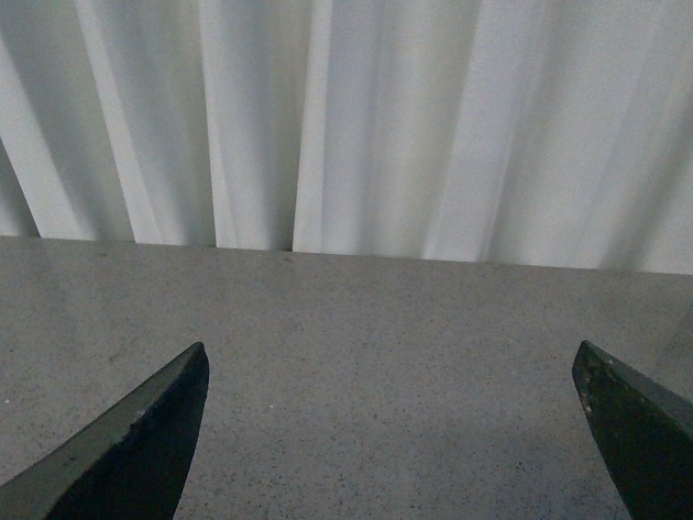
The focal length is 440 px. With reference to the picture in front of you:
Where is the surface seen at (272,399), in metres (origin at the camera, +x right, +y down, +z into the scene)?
(-0.073, 0.138, 0.432)

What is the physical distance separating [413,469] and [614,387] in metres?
0.32

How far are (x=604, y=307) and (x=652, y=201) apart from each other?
17.1 centimetres

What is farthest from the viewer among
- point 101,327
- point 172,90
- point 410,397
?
point 172,90

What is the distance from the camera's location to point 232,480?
0.36 metres

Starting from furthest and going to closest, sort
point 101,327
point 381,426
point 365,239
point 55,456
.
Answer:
point 365,239 → point 101,327 → point 381,426 → point 55,456

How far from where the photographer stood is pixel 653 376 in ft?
1.55

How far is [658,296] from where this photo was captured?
0.61 m

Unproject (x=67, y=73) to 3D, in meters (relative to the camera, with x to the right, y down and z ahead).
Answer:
(-0.364, -0.244, 0.569)

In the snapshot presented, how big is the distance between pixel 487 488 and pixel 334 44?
479 millimetres

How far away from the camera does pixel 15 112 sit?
1.883 ft

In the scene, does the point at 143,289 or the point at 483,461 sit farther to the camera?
the point at 143,289

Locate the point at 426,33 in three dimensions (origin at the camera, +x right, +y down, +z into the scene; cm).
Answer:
(9.3, -26.5, 51.5)

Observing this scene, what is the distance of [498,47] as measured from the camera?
19.79 inches

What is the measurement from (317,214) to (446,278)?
0.21 m

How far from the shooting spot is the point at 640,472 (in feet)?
0.26

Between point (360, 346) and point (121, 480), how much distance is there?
444 mm

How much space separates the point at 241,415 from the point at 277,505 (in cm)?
9.9

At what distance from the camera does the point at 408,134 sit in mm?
584

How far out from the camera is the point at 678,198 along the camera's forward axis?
0.60 m

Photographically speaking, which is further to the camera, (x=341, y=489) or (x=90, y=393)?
(x=90, y=393)

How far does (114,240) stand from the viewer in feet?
2.38

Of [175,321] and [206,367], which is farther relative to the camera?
[175,321]
